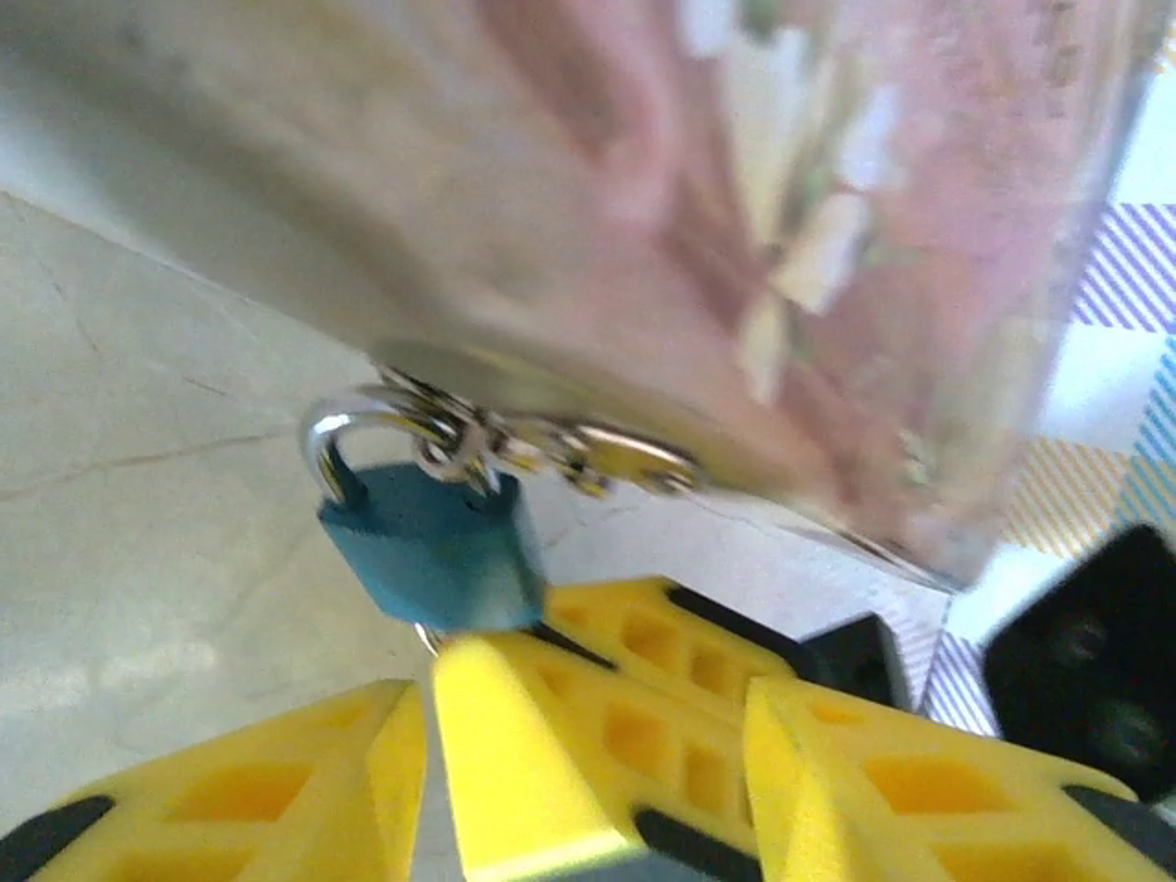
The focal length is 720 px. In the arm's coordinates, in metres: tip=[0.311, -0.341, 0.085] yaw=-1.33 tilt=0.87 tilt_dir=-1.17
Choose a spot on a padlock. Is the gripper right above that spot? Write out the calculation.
Padlock: at (443, 555)
Going straight down, the gripper lands at: (488, 662)
Error right in the picture: about -0.012 m
Error up in the picture: about 0.025 m
Picture right, in the arm's axes = (cos(yaw), sin(yaw)) = (cos(-1.33), sin(-1.33)) = (0.238, -0.971)
Picture up, in the arm's axes = (-sin(yaw), cos(yaw)) = (0.971, 0.238)
Move = error right * picture right + error up * picture up = -0.012 * (0.238, -0.971) + 0.025 * (0.971, 0.238) = (0.021, 0.018) m
New position = tip + move = (0.311, -0.341) + (0.021, 0.018) = (0.332, -0.323) m
Length of the move = sqrt(0.021^2 + 0.018^2) = 0.028 m
Lined up (within 0.02 m)? 0.028 >= 0.02, so no
